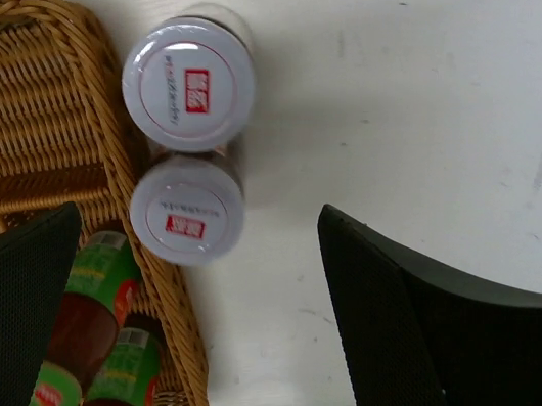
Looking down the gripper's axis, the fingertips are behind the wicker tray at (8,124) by 12.6 centimeters.
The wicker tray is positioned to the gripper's left.
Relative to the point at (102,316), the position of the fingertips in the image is higher.
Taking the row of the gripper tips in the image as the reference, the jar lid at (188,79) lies above it.
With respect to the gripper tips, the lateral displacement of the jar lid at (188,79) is 0.6 centimeters to the left.
